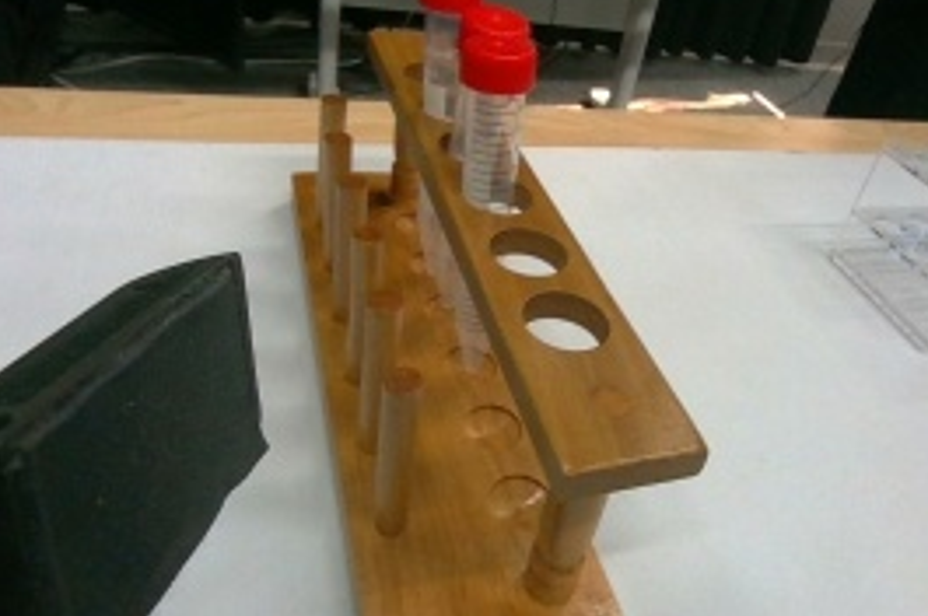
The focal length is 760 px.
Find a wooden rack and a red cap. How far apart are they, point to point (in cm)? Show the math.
Wooden rack: pixel (488, 453), depth ≈ 24.3 cm
Red cap: pixel (499, 57), depth ≈ 20.3 cm
Offset across the image ≈ 11.6 cm
Depth offset = 24.3 − 20.3 = 4.0 cm
Straight-line distance = √(offset across the image² + depth offset²) = √(11.6² + 4.0²) = 12.3 cm
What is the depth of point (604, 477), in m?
0.16
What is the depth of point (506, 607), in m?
0.20
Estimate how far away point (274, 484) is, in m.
0.23
